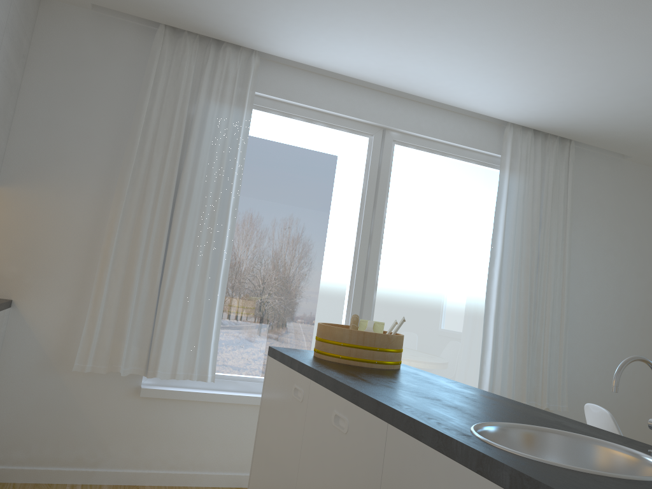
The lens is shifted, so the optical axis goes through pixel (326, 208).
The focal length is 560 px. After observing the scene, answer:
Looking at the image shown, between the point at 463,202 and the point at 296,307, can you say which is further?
the point at 463,202

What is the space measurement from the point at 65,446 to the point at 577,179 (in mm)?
4104

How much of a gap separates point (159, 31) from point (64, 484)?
2.66 meters

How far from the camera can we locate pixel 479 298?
14.0 ft

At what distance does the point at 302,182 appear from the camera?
12.7 feet

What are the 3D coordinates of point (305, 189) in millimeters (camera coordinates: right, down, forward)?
(-142, -134, 3866)

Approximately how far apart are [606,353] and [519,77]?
2.46 metres

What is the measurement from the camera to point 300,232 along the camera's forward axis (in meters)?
3.82

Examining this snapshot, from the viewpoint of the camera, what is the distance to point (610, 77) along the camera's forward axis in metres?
3.33

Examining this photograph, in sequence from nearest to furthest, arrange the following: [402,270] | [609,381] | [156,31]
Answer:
[156,31] → [402,270] → [609,381]

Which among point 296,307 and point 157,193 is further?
point 296,307

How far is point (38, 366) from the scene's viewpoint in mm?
3116

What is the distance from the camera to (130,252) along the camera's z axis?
3280 millimetres

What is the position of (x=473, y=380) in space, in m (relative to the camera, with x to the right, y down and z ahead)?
(1.09, 1.27, 4.18)

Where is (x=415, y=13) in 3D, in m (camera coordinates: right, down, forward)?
(0.46, -1.01, 2.92)

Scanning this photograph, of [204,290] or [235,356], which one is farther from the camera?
[235,356]

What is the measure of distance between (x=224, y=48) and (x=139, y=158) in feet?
2.95

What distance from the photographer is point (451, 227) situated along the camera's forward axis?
4.25 metres

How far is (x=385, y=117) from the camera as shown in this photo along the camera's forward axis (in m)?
4.03

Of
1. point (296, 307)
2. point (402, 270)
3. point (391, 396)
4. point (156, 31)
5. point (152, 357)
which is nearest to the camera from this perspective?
point (391, 396)

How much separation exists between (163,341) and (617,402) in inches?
142

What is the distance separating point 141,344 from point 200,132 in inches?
51.6

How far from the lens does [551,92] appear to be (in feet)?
12.0
